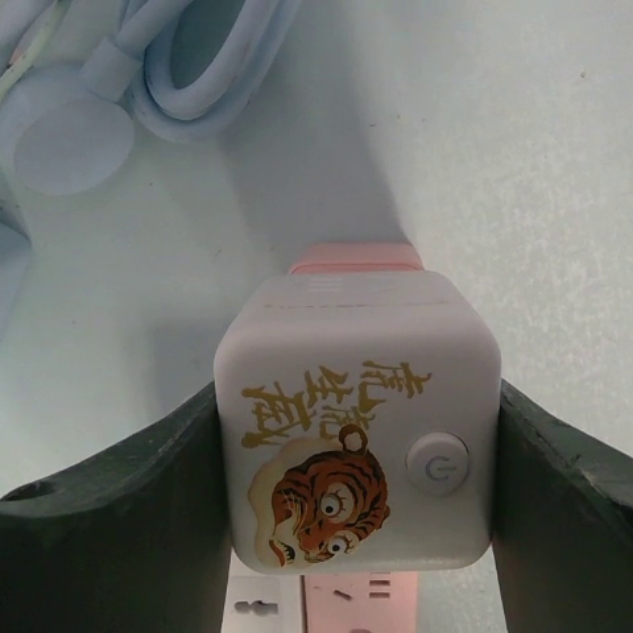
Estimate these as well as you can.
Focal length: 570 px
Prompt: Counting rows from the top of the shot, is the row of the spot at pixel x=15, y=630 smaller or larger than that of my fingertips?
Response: larger

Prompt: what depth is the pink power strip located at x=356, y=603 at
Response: 21.5 cm

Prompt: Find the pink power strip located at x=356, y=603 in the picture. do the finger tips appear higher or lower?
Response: higher

